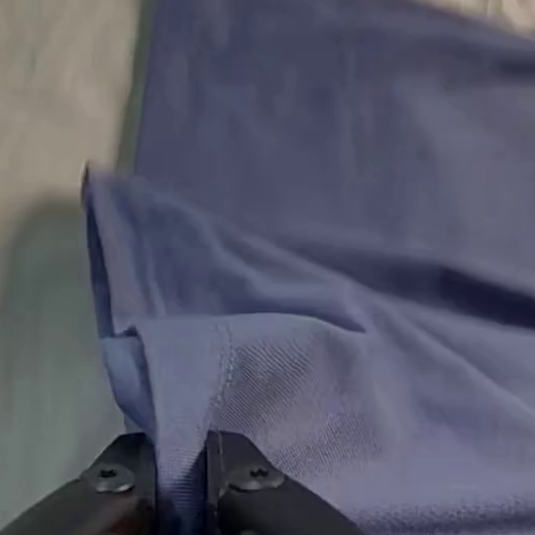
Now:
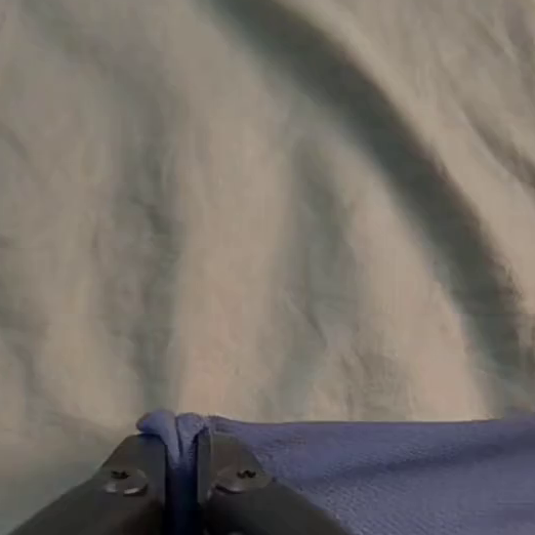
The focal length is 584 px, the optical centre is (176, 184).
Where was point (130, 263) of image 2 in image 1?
out of view
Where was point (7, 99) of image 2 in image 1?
out of view
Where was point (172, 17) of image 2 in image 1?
out of view
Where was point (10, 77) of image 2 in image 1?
out of view
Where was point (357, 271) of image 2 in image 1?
out of view
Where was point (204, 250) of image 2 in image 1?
out of view
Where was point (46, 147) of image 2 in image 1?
out of view
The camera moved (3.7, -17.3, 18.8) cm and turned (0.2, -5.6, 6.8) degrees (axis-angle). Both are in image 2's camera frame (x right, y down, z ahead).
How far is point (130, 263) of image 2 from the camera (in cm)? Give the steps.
In image 1: out of view, so can't triangulate
Estimated depth ≈ 14.2 cm
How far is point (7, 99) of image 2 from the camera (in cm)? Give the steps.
In image 1: out of view, so can't triangulate
Estimated depth ≈ 17.2 cm
